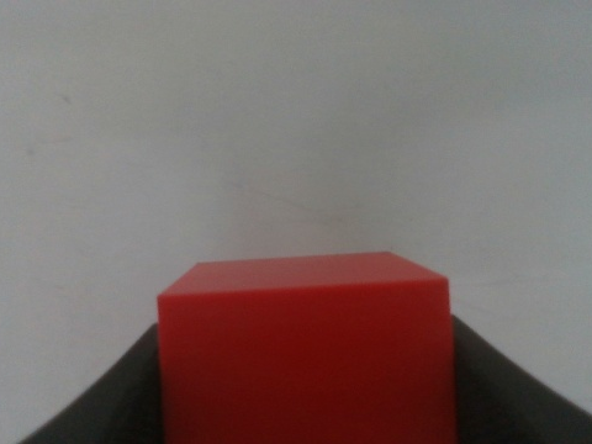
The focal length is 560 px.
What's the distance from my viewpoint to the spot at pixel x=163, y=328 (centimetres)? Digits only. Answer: 9.9
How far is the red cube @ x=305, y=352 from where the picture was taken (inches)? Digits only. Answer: 3.9
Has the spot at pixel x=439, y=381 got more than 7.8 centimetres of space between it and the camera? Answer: yes
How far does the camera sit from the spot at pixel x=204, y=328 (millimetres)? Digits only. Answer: 98
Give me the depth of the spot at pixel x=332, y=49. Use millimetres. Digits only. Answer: 186
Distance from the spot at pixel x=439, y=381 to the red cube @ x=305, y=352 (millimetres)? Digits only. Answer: 27
